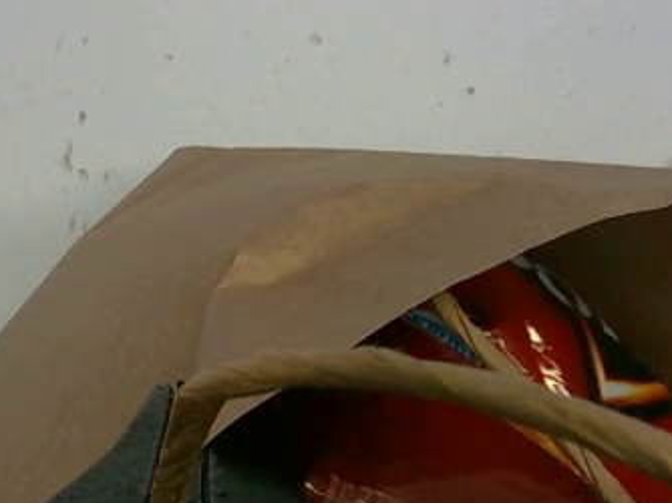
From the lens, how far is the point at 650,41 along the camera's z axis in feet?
1.957

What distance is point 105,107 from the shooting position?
0.485 m

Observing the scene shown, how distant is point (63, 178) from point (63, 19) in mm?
112

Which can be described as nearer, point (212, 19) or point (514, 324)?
point (514, 324)

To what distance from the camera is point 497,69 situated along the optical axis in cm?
55.9

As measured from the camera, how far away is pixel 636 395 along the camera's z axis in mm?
239

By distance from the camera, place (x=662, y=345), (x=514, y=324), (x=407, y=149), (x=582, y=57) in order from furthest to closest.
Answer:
(x=582, y=57) → (x=407, y=149) → (x=662, y=345) → (x=514, y=324)

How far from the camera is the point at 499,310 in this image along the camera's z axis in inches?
8.37

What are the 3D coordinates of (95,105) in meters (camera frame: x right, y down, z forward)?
(-0.151, -0.092, 0.484)

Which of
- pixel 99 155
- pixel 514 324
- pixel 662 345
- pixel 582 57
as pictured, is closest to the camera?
pixel 514 324

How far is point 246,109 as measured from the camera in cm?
50.6

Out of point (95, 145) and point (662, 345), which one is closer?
point (662, 345)

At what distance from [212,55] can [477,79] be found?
0.179 m

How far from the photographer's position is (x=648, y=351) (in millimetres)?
245

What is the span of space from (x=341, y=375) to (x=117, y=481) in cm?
3.1

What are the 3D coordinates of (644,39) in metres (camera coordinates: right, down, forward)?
(0.215, -0.148, 0.596)

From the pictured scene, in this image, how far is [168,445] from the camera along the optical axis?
0.106m

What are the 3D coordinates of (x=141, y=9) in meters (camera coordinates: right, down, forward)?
(-0.128, -0.159, 0.514)

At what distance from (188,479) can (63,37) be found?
0.460 metres

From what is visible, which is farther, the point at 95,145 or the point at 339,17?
the point at 339,17

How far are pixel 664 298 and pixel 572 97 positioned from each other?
14.11 inches

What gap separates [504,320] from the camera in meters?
0.212
